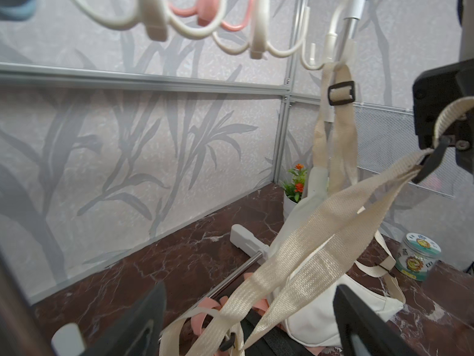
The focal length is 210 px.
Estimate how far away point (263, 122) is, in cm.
84.9
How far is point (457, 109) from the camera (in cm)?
12.4
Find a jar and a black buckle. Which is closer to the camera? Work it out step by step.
Jar: at (418, 253), depth ≈ 52.2 cm
Black buckle: at (343, 84), depth ≈ 28.2 cm
Compare the depths: 28.2 < 52.2
Closer: black buckle
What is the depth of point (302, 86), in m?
0.842
